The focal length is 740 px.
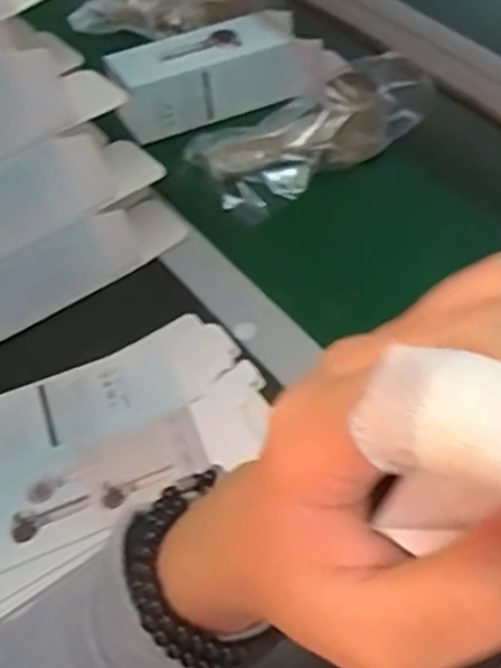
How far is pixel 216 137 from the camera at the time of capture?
0.640 m

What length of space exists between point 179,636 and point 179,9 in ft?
2.187

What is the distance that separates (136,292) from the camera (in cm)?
57.5

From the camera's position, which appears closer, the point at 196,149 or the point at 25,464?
the point at 25,464

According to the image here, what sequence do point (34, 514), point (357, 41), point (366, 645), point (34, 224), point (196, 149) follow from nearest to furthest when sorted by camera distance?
point (366, 645)
point (34, 514)
point (34, 224)
point (196, 149)
point (357, 41)

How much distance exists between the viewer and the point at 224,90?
2.219ft

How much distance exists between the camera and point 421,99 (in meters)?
0.616

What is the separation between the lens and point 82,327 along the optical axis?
0.565 metres

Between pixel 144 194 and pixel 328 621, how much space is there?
1.565 ft

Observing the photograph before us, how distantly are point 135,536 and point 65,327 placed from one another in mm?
338

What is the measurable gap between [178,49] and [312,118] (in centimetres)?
14.2

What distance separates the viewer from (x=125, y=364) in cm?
49.9

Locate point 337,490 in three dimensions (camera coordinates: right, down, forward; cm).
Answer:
(1.7, 3.0, 14.3)

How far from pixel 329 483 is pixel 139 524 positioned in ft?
0.394

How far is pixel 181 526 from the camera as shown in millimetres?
234

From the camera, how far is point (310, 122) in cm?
60.8

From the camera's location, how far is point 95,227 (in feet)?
1.723

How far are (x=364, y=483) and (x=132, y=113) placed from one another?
55.2 centimetres

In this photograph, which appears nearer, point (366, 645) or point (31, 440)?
point (366, 645)

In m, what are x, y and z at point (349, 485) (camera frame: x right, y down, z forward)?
(0.019, 0.029, 0.141)

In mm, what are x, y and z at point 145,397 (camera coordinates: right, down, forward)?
(-64, 39, 477)

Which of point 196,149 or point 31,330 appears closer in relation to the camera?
point 31,330

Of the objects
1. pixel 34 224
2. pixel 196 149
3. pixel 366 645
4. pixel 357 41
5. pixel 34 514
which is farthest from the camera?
pixel 357 41
